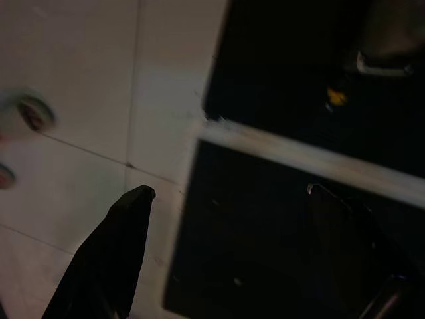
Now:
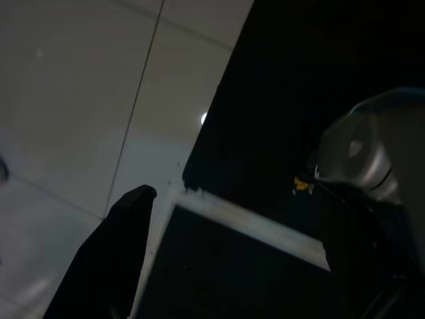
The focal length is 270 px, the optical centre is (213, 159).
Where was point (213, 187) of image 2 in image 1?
[236, 113]
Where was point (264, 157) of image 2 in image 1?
[292, 70]
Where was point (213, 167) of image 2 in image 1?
[234, 90]
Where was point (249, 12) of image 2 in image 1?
out of view
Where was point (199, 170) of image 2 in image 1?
[219, 96]
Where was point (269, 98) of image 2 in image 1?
out of view
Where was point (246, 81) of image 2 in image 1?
out of view
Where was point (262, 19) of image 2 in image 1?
out of view
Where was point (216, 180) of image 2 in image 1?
[238, 105]
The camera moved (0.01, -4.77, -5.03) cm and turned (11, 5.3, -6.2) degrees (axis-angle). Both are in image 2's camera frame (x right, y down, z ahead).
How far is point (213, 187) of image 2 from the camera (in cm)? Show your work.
Same point in image 1: (236, 113)
Lens distortion: small
With the camera's turn undone = (236, 113) rotated by (-11, -5.3, 6.2) degrees = (213, 167)
Parallax in y = 167 − 187 = -20 px
Pixels from centre = 167 − 159 = 8 px
Depth = (focal length × move down − pixels from centre × move ahead) ÷ parallax = (270 × (-4.77) − 8 × (-5.03)) ÷ (-20) = (-1287.9 − (-40.24)) ÷ (-20) = -1247.66 ÷ (-20) = 62.4 cm
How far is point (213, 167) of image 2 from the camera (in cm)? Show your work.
Same point in image 1: (234, 90)
Lens distortion: small
With the camera's turn undone = (234, 90) rotated by (-11, -5.3, 6.2) degrees = (213, 145)
Parallax in y = 145 − 167 = -22 px
Pixels from centre = 145 − 159 = -14 px
Depth = (focal length × move down − pixels from centre × move ahead) ÷ parallax = (270 × (-4.77) − (-14) × (-5.03)) ÷ (-22) = (-1287.9 − 70.42) ÷ (-22) = -1358.32 ÷ (-22) = 61.7 cm
